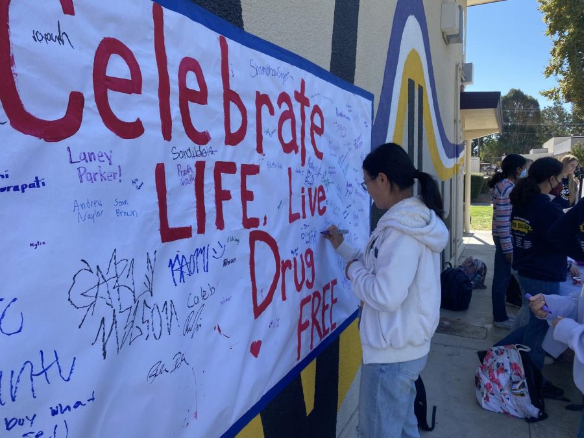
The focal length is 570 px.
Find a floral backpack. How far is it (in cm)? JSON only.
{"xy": [510, 383], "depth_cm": 341.7}
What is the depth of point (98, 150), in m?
1.652
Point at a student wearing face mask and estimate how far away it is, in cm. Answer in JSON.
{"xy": [535, 248], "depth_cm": 362.8}
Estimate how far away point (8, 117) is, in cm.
151.7
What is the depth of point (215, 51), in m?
1.950
